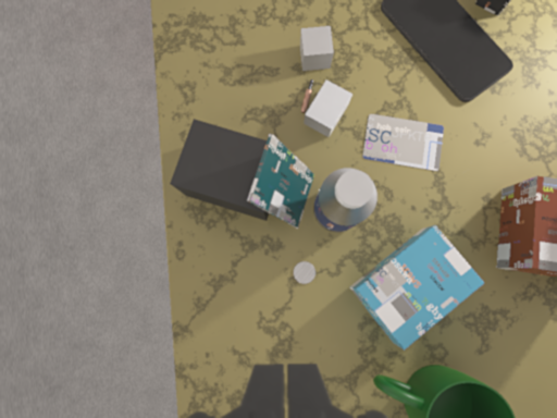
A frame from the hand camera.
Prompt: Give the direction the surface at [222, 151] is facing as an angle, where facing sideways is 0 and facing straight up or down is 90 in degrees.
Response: 90

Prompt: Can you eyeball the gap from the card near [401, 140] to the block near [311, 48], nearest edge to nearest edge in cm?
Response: 7.3

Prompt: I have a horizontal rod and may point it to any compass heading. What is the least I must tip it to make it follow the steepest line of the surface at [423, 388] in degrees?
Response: 88

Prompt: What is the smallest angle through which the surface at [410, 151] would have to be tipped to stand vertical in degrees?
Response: 90

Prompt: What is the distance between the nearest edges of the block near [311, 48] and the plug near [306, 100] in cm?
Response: 1.4

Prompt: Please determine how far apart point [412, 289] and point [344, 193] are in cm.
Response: 13.3

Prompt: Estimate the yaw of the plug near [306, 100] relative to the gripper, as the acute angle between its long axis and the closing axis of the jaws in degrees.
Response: 74

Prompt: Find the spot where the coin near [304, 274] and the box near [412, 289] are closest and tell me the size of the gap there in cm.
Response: 3.9

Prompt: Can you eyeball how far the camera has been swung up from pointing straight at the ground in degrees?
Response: 9

